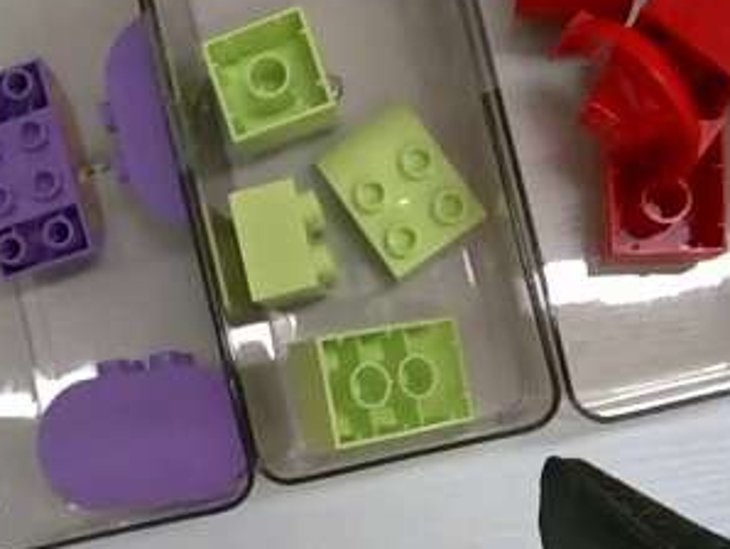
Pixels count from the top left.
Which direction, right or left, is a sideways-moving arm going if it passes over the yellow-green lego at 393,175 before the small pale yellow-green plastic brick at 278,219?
left
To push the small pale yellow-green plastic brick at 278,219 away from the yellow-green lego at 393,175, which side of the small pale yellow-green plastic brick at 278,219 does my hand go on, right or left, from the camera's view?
right
